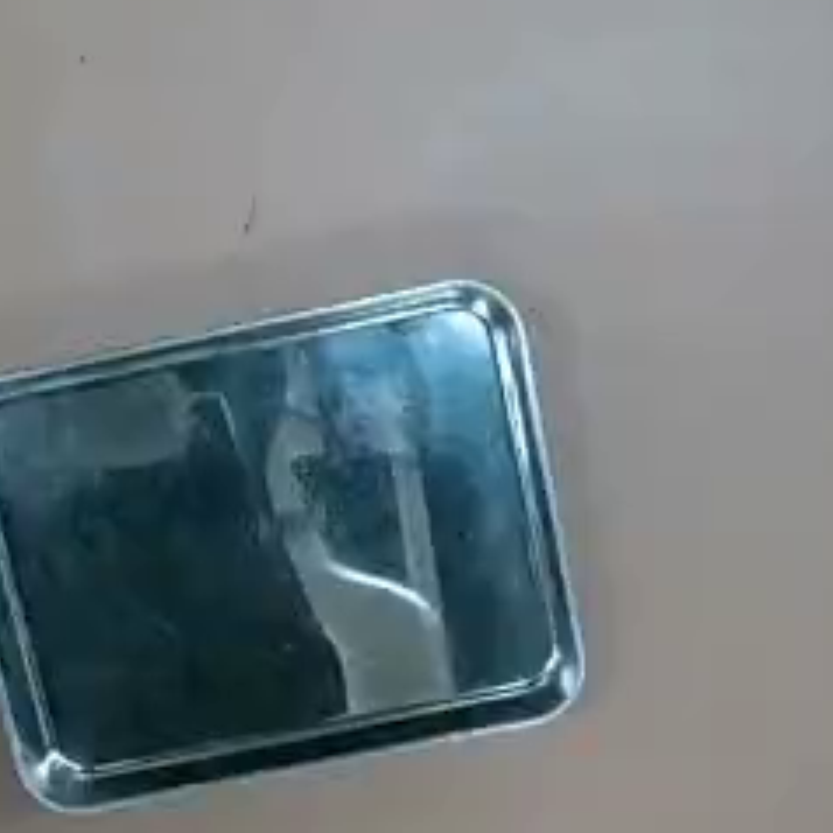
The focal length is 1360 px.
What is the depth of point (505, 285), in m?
0.61
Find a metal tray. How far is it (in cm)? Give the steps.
Position in the image: (264, 544)
Opposite edges: (219, 330), (303, 763)
Span in the image = sqrt((303 - 219)**2 + (763 - 330)**2) = 441 px
True span ~ 20.4 cm
Distance = focal length * true span / span in the image = 1360 * 20.4 / 441 = 62.9 cm
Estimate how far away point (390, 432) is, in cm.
60.7
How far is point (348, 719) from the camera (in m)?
0.63
